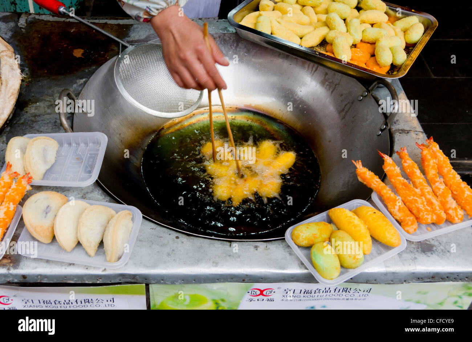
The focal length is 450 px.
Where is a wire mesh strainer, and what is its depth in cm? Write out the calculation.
Position in the image: (152, 83)
Opposite edges: (120, 55), (188, 113)
Apparent size = √((188 - 120)² + (113 - 55)²) = 89 px
Actual size ≈ 16.2 cm
Depth = focal length × actual size / apparent size = 450 × 16.2 / 89 = 81.9 cm
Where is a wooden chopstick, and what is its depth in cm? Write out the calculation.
Position in the image: (223, 106)
Opposite edges: (203, 24), (239, 175)
Apparent size = √((239 - 203)² + (175 - 24)²) = 155 px
Actual size ≈ 25.7 cm
Depth = focal length × actual size / apparent size = 450 × 25.7 / 155 = 74.6 cm
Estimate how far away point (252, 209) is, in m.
0.744
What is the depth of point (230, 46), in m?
0.921
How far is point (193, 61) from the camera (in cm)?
60.3
